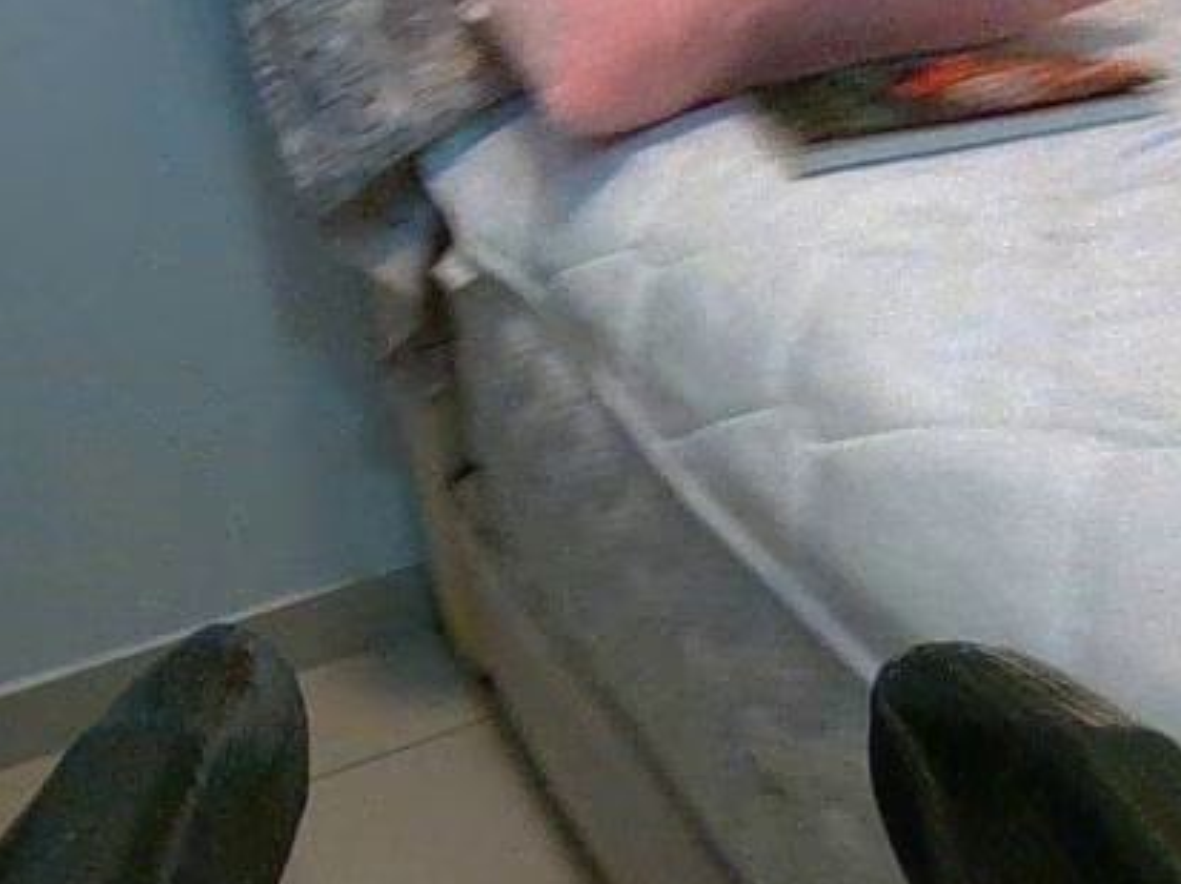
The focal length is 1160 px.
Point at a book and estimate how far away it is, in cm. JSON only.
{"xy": [922, 104], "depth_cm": 67.8}
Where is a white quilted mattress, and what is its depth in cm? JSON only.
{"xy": [1062, 396], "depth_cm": 42.6}
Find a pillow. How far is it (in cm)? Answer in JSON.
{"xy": [636, 10], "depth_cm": 71.1}
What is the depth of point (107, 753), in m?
0.077
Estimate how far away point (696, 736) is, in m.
0.648
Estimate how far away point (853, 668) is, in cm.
46.0
